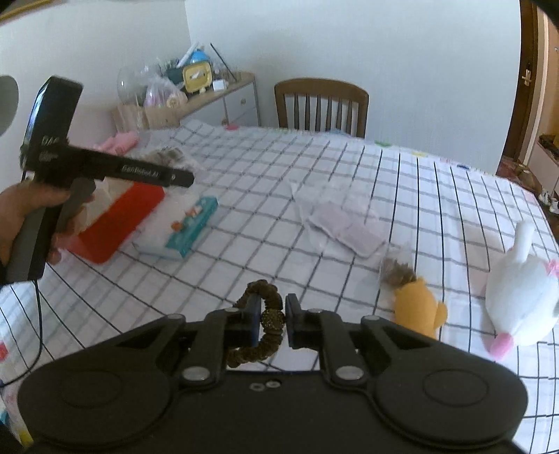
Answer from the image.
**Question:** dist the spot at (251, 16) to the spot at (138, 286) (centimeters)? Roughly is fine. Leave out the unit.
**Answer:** 125

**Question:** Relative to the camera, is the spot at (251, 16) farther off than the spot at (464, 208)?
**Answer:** yes

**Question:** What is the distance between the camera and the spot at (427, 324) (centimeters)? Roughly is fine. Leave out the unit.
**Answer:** 20

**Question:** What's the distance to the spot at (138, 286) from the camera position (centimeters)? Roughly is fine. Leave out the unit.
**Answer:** 30

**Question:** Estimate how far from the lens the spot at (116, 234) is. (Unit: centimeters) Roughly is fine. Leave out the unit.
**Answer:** 35

